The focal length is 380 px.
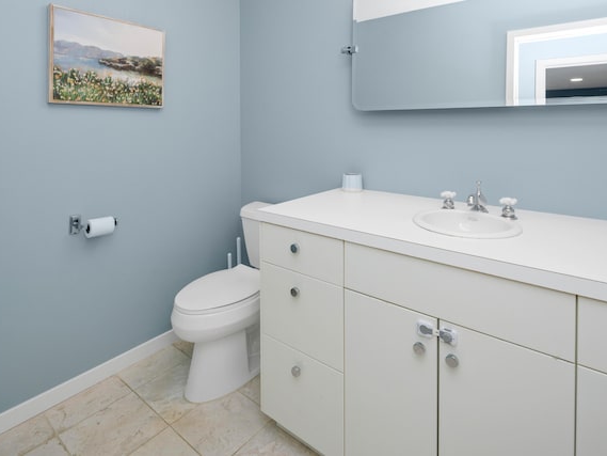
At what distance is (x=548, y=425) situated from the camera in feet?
3.02

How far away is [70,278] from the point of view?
1744mm

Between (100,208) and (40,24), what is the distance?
2.62 feet

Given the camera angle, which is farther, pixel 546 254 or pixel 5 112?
pixel 5 112

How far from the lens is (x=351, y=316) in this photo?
1.26m

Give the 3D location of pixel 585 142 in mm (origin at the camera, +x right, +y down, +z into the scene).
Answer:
(957, -291, 1325)

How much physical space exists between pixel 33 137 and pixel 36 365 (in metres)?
1.00

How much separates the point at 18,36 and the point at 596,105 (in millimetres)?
2128

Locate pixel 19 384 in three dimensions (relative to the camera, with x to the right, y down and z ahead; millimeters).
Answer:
(-1228, 678, 1610)

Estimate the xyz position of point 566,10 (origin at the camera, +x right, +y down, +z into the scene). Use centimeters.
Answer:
(88, -73, 130)

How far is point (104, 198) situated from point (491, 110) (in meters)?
1.75

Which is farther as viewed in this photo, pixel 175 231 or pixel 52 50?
pixel 175 231

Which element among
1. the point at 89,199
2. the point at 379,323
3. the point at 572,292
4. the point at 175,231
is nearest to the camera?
the point at 572,292

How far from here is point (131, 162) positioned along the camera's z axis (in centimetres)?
191

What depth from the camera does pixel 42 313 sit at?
166cm

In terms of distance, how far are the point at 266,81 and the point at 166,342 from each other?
5.40 feet

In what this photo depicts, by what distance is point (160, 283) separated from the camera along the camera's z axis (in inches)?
84.3

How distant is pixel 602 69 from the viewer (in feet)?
4.11

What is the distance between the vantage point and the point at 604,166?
4.29 ft

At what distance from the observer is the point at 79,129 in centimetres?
169

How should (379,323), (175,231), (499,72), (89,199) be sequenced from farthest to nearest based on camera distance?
(175,231)
(89,199)
(499,72)
(379,323)

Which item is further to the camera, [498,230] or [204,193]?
[204,193]

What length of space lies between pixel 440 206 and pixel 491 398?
0.79m
